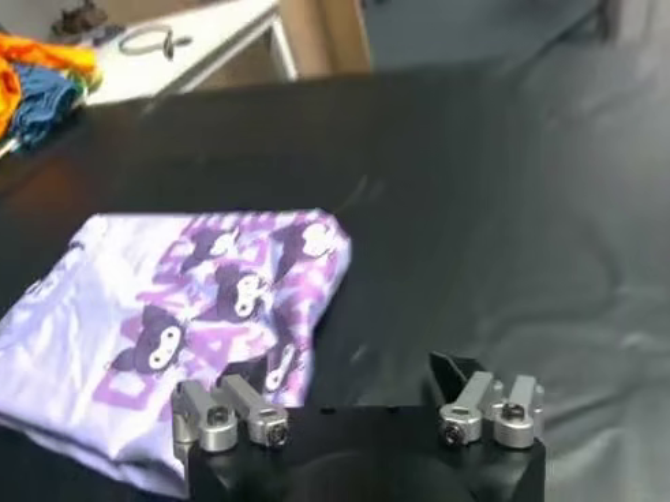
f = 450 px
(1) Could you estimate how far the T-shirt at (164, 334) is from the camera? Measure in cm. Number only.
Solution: 27.6
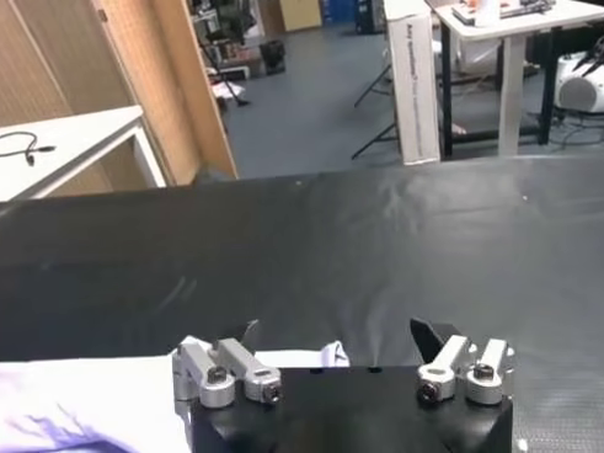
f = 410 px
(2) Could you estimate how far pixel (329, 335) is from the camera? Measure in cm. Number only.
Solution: 33.4
